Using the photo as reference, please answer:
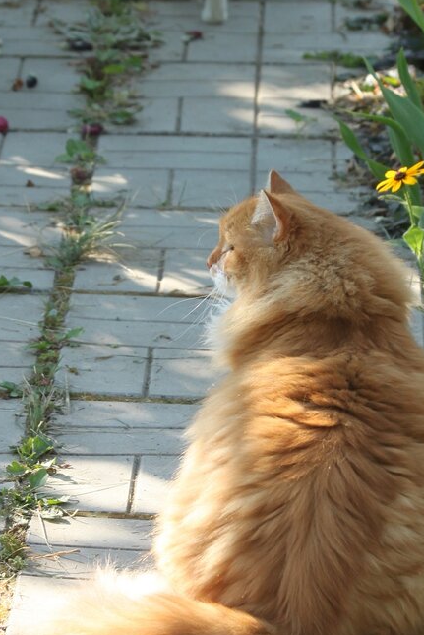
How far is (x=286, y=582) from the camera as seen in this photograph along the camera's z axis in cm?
536

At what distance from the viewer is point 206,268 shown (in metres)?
8.73

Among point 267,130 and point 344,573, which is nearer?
point 344,573

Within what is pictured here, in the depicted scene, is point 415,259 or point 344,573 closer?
point 344,573

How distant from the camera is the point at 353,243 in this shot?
6.26 metres

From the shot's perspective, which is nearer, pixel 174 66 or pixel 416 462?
pixel 416 462

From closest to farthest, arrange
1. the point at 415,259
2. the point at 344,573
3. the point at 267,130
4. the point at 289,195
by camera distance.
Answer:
the point at 344,573 < the point at 289,195 < the point at 415,259 < the point at 267,130

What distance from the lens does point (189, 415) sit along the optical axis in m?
7.49

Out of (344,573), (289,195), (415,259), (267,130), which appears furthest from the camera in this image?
(267,130)

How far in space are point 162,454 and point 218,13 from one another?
15.8 feet

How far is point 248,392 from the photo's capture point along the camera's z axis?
5919 millimetres

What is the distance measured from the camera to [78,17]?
11759 mm

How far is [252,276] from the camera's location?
6.37 meters

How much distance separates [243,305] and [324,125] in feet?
13.5

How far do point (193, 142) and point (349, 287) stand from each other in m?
4.19

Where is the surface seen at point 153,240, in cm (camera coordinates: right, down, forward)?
(-19, -25, 904)

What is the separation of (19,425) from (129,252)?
1683 mm

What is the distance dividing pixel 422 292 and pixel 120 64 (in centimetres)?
313

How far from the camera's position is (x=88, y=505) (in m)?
6.77

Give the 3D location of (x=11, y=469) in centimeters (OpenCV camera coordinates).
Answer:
(-50, 38, 691)

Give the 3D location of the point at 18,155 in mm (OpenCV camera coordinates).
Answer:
(-698, -585, 9954)

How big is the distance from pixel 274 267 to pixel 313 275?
0.18m

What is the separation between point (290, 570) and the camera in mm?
5363
